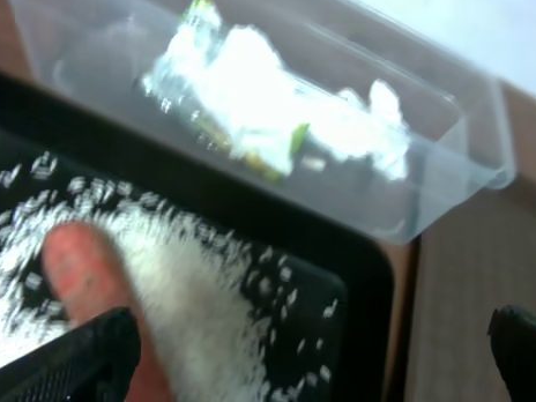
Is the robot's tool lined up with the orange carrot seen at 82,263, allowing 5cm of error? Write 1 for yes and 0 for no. 0
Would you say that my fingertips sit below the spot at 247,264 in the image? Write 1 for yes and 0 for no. 1.
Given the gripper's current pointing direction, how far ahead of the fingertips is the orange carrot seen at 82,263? 6.8cm.
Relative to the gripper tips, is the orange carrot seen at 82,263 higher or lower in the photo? Higher.
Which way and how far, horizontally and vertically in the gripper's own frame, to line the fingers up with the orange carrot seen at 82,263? 10.5cm left / 3.1cm down.
